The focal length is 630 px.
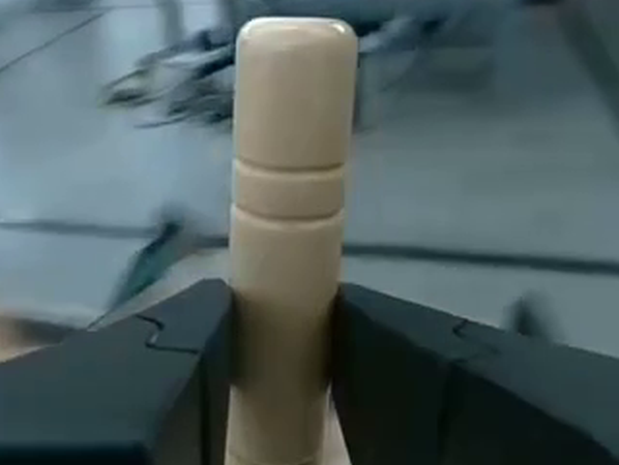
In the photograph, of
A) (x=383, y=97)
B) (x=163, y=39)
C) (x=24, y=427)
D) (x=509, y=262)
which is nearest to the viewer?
(x=24, y=427)

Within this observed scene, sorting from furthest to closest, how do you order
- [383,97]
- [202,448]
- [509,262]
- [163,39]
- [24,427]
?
[163,39]
[383,97]
[509,262]
[202,448]
[24,427]

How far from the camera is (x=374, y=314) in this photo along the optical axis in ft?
0.275

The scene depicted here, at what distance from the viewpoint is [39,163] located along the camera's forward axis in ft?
9.127

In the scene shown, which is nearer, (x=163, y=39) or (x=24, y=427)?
(x=24, y=427)

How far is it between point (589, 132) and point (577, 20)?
1.623 m

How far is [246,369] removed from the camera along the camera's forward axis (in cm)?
9.7

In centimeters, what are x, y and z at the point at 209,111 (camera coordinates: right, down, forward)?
(-50.7, -60.9, 314.2)

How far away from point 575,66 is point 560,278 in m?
1.866

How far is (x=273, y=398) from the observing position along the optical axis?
0.098 metres

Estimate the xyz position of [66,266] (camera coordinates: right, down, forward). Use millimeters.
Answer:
(-843, 119, 2115)

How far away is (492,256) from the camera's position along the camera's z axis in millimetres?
2079

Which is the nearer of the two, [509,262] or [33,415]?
[33,415]

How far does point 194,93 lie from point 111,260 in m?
1.463

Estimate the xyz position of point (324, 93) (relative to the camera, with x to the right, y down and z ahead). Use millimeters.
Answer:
(2, -19, 88)

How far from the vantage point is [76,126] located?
3101 mm

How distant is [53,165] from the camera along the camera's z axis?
2758 millimetres

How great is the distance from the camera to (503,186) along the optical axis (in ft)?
8.022

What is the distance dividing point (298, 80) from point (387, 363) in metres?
0.039

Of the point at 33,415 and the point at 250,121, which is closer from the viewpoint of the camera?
the point at 33,415

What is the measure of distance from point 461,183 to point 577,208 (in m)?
0.399

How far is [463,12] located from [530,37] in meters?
1.101

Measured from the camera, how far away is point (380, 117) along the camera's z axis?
3029mm
